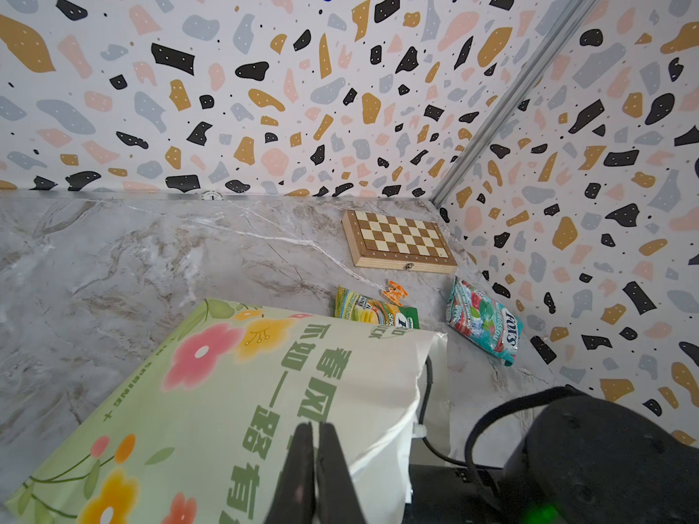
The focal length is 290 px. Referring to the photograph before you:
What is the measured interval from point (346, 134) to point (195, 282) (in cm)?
39.6

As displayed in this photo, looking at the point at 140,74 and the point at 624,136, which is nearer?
the point at 140,74

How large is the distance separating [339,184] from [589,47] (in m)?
0.515

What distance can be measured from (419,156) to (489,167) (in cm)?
18.0

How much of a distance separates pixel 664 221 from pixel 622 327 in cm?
18.5

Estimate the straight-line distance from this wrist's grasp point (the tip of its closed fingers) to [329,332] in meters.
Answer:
0.109

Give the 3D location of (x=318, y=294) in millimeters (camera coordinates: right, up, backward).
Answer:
(-56, -55, -501)

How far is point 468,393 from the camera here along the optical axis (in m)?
0.510

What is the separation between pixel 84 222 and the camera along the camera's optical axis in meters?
0.403

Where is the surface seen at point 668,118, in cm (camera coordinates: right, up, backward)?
(51.2, 21.6, -55.1)

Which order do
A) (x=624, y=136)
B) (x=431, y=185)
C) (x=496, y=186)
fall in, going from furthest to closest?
(x=431, y=185), (x=496, y=186), (x=624, y=136)

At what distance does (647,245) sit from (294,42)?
2.206ft

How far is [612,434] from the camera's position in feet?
0.451

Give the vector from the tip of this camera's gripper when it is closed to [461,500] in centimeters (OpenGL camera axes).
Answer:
(7.6, -7.8, -8.7)

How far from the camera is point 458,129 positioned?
0.735m

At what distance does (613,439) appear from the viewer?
136mm

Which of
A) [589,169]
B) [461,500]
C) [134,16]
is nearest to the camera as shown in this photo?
[461,500]

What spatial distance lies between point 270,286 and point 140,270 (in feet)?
0.621

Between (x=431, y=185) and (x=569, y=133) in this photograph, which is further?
(x=431, y=185)

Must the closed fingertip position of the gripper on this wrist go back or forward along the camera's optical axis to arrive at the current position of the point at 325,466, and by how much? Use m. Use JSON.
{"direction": "back", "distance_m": 0.018}

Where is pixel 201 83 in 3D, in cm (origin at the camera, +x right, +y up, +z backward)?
(-22.3, 24.6, -42.8)

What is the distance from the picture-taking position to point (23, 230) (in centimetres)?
36.1

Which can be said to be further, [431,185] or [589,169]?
[431,185]

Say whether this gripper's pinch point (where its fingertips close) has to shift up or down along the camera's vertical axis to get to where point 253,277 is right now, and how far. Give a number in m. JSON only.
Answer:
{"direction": "up", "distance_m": 0.030}

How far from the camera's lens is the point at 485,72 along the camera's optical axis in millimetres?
647

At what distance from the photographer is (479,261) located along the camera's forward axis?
818mm

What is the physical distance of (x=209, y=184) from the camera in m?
0.554
